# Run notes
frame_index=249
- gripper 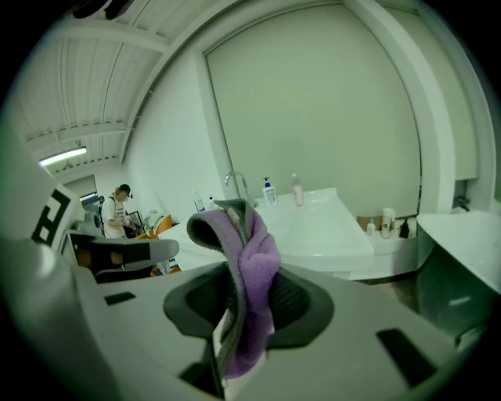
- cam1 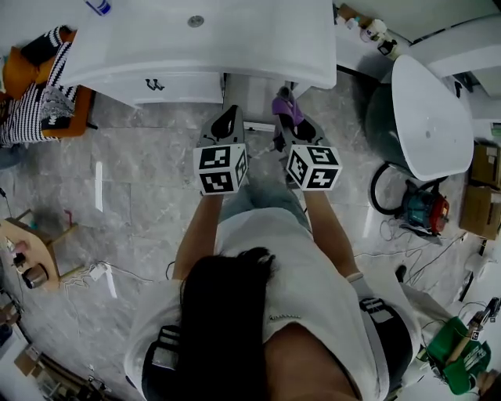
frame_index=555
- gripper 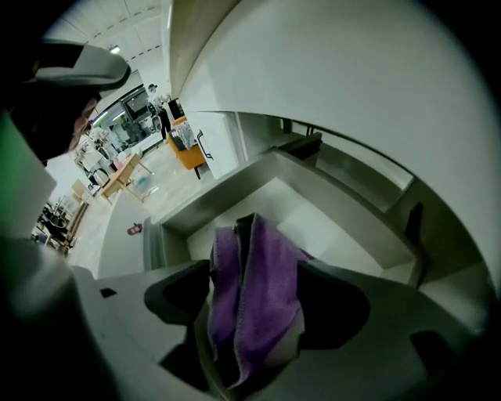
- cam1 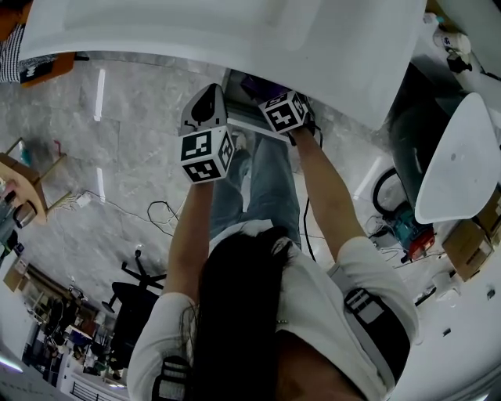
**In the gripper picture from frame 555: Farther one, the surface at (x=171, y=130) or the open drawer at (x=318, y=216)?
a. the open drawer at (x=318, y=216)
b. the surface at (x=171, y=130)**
b. the surface at (x=171, y=130)

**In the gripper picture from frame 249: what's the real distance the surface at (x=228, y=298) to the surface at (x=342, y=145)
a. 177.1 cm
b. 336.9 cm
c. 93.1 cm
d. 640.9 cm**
c. 93.1 cm

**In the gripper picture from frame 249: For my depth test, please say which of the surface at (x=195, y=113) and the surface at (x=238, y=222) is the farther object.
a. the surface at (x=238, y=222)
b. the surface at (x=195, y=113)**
b. the surface at (x=195, y=113)

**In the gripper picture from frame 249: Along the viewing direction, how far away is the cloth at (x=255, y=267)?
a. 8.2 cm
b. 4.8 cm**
a. 8.2 cm

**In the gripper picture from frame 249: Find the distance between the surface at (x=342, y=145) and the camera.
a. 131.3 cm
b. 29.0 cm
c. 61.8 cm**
c. 61.8 cm

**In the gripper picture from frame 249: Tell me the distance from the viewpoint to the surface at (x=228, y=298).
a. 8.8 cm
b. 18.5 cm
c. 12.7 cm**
a. 8.8 cm

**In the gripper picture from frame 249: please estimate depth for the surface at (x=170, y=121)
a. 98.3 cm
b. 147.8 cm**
a. 98.3 cm

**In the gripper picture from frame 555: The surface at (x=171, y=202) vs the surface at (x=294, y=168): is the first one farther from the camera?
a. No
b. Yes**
b. Yes

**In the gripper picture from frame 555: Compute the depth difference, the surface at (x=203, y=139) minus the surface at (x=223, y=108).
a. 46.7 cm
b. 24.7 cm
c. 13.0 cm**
b. 24.7 cm

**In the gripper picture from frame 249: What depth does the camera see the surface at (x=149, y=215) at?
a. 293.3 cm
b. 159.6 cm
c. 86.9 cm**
b. 159.6 cm

